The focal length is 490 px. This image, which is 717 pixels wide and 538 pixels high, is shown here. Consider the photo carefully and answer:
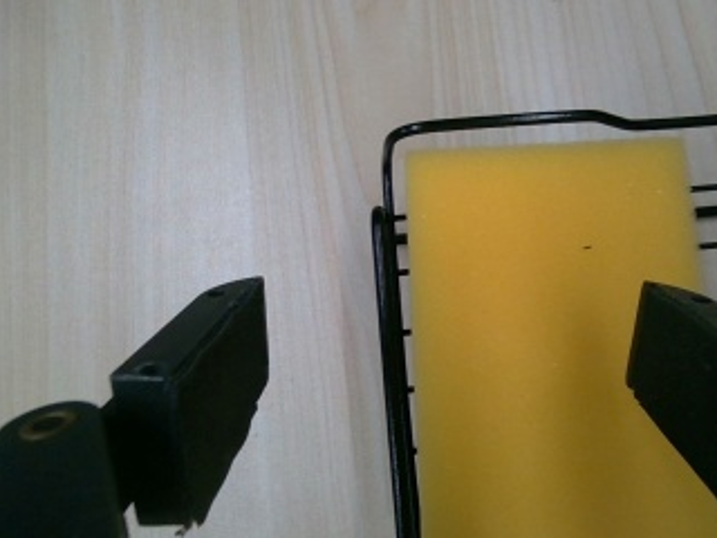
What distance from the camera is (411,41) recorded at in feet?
0.648

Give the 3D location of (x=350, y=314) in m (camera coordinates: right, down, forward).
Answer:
(-0.002, 0.017, 0.185)

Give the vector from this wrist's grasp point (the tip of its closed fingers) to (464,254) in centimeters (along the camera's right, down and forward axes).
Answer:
(0.8, -1.0, 0.8)

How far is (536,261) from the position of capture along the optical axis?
0.380ft

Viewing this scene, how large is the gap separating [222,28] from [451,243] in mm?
152

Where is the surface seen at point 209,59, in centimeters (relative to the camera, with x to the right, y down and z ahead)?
(-6.1, -8.7, 20.7)

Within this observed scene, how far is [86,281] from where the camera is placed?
0.200 m

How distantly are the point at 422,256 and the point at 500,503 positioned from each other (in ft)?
0.202

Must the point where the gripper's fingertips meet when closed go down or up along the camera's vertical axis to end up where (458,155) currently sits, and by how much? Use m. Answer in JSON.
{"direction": "up", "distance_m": 0.036}

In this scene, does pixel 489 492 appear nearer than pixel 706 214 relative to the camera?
Yes

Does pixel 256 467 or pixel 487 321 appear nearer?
pixel 487 321

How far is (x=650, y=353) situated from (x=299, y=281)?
0.132 metres

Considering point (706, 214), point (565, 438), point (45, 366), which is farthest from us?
point (45, 366)

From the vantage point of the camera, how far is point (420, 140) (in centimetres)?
19.1

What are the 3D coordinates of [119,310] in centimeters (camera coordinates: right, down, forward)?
(-9.2, 1.6, 19.6)

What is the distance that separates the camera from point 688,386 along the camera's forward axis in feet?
0.236

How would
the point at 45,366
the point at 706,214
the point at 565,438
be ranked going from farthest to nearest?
the point at 45,366 → the point at 706,214 → the point at 565,438

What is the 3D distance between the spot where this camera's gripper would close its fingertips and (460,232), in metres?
0.019

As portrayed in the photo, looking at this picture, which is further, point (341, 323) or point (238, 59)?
point (238, 59)

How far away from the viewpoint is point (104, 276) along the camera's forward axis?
199 mm

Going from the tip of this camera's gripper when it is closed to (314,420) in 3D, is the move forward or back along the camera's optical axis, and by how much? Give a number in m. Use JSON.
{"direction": "forward", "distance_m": 0.070}

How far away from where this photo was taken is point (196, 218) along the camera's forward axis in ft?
0.649

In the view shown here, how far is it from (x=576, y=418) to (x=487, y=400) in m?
0.022

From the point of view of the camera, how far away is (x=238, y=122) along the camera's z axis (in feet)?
0.661

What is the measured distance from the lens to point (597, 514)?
0.365 ft

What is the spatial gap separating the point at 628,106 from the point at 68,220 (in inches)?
8.95
